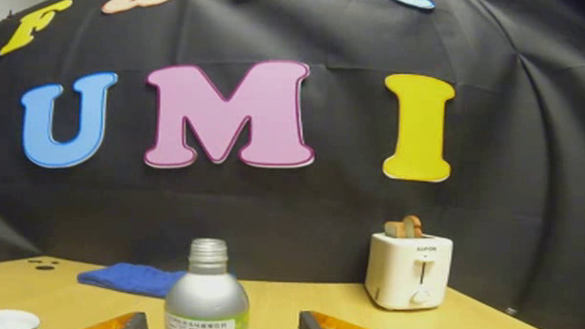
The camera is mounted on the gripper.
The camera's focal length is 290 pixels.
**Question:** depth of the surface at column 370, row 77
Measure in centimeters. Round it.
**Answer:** 63 cm

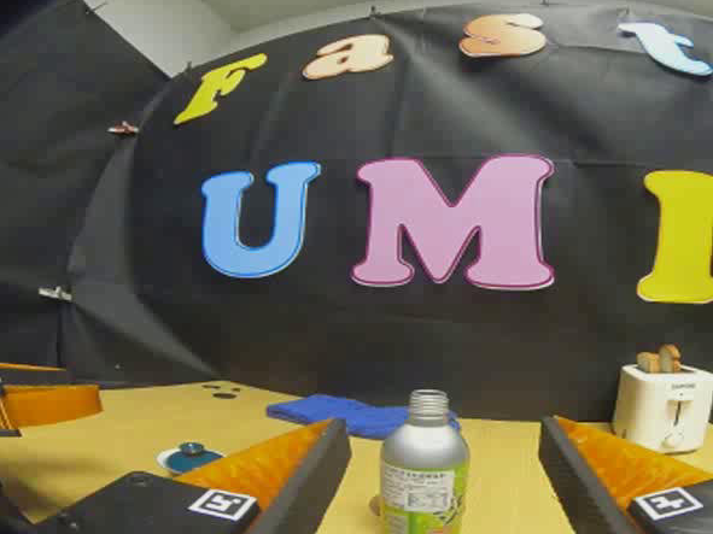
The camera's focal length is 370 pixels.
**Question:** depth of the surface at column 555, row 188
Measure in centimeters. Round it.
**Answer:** 56 cm

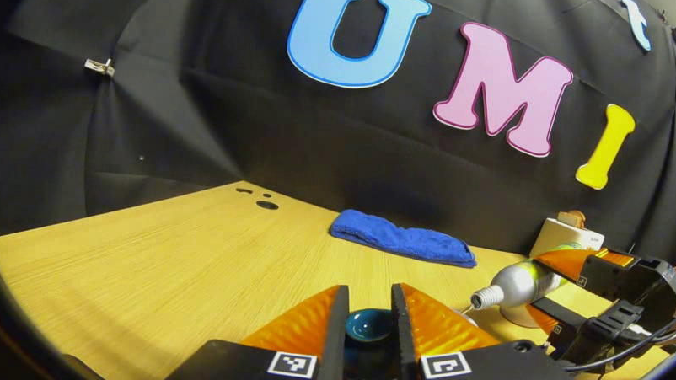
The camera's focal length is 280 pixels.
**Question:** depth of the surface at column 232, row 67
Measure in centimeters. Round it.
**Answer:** 63 cm

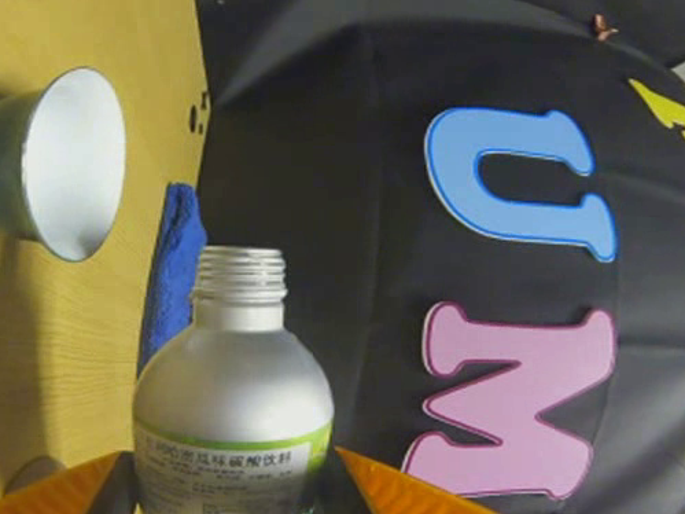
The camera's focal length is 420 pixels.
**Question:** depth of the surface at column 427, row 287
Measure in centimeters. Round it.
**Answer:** 58 cm

